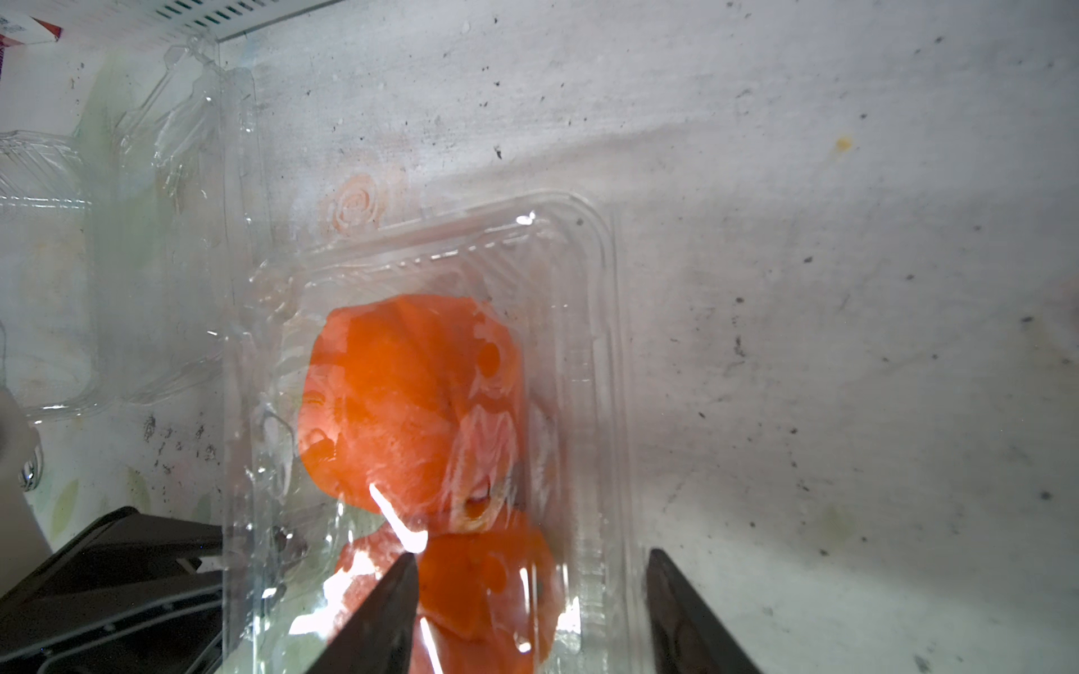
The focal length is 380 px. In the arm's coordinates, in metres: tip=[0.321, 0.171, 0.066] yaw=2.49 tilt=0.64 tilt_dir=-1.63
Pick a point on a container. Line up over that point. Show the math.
Container: pixel (571, 483)
Where the gripper would land: (590, 497)
Gap right in the image: about -0.007 m
Gap up in the image: about 0.005 m
Image right, in the arm's axes = (cos(yaw), sin(yaw)) = (cos(2.49), sin(2.49)) = (-0.795, 0.606)
Image up, in the arm's axes = (-sin(yaw), cos(yaw)) = (-0.606, -0.795)
Move = gap right * image right + gap up * image up = -0.007 * (-0.795, 0.606) + 0.005 * (-0.606, -0.795) = (0.003, -0.008) m
Goal = tip + move = (0.321, 0.171) + (0.003, -0.008) = (0.324, 0.163) m
Distance to move = sqrt(0.003^2 + (-0.008)^2) = 0.009 m
Lined up to begin with (within 0.02 m)? 0.009 < 0.02, so yes
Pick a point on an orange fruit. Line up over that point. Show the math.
Orange fruit: pixel (413, 387)
Where the gripper would land: (590, 497)
Gap right in the image: about -0.039 m
Gap up in the image: about 0.042 m
Image right, in the arm's axes = (cos(yaw), sin(yaw)) = (cos(2.49), sin(2.49)) = (-0.795, 0.606)
Image up, in the arm's axes = (-sin(yaw), cos(yaw)) = (-0.606, -0.795)
Move = gap right * image right + gap up * image up = -0.039 * (-0.795, 0.606) + 0.042 * (-0.606, -0.795) = (0.006, -0.057) m
Goal = tip + move = (0.321, 0.171) + (0.006, -0.057) = (0.327, 0.114) m
Distance to move = sqrt(0.006^2 + (-0.057)^2) = 0.057 m
Lined up to begin with (within 0.02 m)? 0.057 >= 0.02, so no
